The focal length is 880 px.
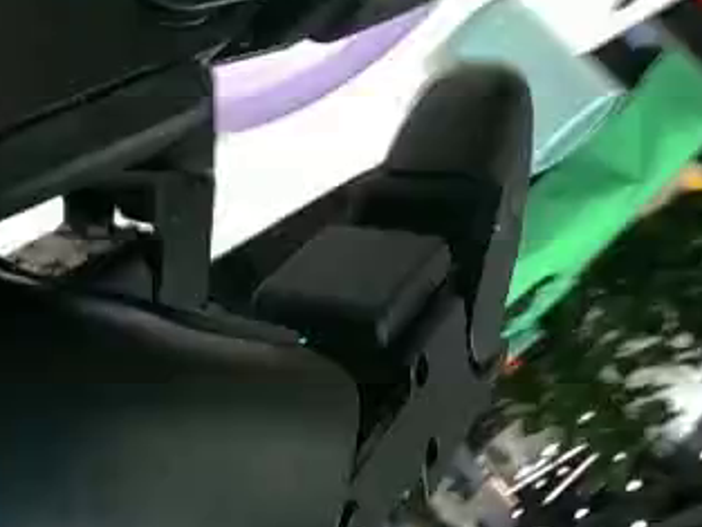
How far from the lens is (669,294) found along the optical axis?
12.939ft

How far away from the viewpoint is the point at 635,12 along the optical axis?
802mm

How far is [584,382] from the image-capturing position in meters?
4.19

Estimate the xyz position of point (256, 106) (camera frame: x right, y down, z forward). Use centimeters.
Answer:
(-4.2, -7.1, 39.5)

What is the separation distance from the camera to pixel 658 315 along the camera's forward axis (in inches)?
156.99

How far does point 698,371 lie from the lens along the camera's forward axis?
4084mm

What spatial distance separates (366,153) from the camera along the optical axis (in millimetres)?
611

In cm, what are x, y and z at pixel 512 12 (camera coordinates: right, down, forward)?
(10.4, -16.2, 55.0)

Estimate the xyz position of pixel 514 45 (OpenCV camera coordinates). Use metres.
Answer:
(0.104, -0.138, 0.546)

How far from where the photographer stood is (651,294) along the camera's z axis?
3972mm

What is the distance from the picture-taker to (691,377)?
411.5cm

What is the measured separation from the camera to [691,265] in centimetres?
387.7
